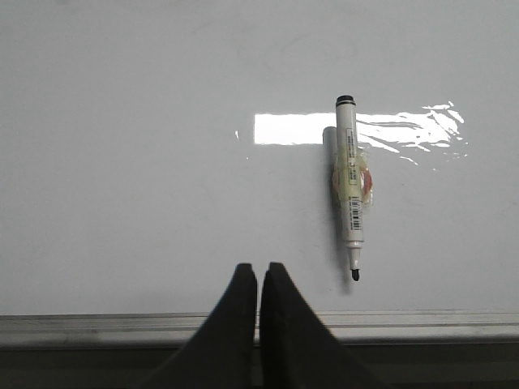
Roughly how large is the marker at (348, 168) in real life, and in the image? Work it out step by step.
True size ≈ 13.9 cm
Edges: (343, 95), (357, 280)
Apparent size = √((357 − 343)² + (280 − 95)²) = 186 px
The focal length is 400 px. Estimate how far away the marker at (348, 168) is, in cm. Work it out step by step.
Depth = focal length × true size ÷ apparent size = 400 × 13.9 ÷ 186 = 29.9 cm
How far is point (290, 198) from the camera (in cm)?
30.9
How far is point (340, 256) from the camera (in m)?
0.296
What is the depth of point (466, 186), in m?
0.327
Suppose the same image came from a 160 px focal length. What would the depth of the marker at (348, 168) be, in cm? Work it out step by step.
Depth = focal length × true size ÷ apparent size = 160 × 13.9 ÷ 186 = 12.0 cm
